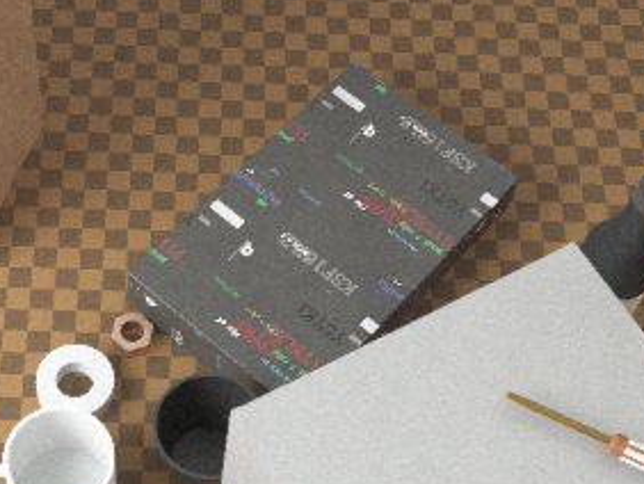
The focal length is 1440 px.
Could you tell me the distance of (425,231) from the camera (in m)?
1.23

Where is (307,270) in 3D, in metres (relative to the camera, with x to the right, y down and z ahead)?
(-0.013, 0.024, 1.204)

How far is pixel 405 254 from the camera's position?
4.007 feet

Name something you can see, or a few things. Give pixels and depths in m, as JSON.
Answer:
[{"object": "screwdriver", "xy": [620, 446], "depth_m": 0.940}, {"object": "cup", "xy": [197, 430], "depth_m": 1.174}]

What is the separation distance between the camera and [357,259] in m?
1.21

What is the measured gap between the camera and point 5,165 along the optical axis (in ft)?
4.07

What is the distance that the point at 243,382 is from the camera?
46.23 inches

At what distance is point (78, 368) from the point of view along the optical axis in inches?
46.75

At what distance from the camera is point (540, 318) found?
3.267 ft

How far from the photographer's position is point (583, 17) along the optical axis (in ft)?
4.71

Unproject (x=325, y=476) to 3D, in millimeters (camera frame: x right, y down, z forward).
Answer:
(2, 149, 923)
